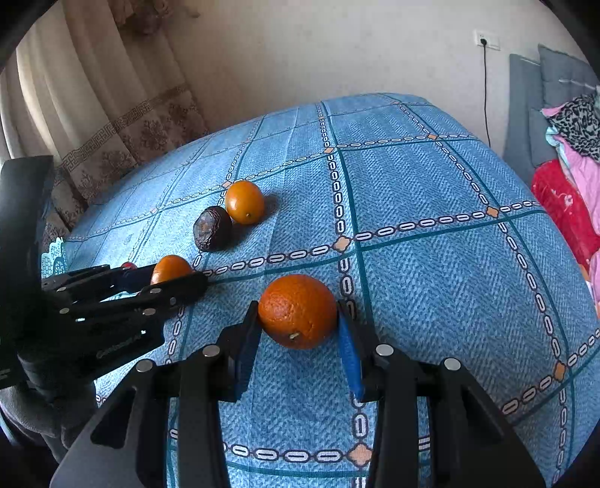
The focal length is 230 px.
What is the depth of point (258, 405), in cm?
10.3
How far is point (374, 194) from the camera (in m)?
0.177
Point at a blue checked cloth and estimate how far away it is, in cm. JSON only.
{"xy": [390, 204], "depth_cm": 16.5}
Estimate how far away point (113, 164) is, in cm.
52.3
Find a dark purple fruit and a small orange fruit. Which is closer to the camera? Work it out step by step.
Dark purple fruit: at (213, 224), depth ≈ 18.0 cm
Small orange fruit: at (296, 307), depth ≈ 9.7 cm
Depths: 9.7 < 18.0
Answer: small orange fruit
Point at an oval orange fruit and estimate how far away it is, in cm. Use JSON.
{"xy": [171, 266], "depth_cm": 15.1}
